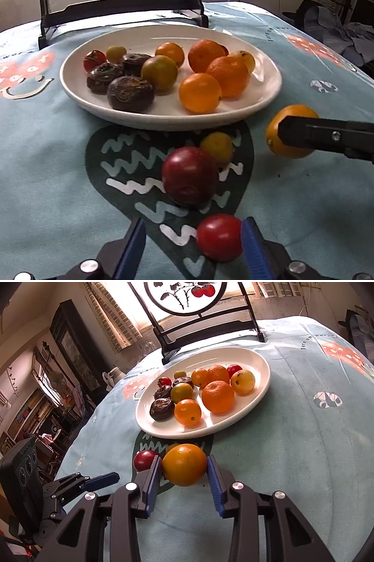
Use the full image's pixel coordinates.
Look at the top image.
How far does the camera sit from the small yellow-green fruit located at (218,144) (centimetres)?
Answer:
17.7 centimetres.
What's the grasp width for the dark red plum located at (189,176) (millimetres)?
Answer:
37 millimetres.
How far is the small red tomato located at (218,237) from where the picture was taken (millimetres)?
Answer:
126 millimetres.
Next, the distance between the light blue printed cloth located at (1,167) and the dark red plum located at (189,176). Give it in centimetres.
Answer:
16.8 centimetres.
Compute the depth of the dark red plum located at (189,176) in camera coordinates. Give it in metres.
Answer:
0.145 metres.
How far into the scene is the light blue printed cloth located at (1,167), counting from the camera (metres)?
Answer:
0.157 metres.
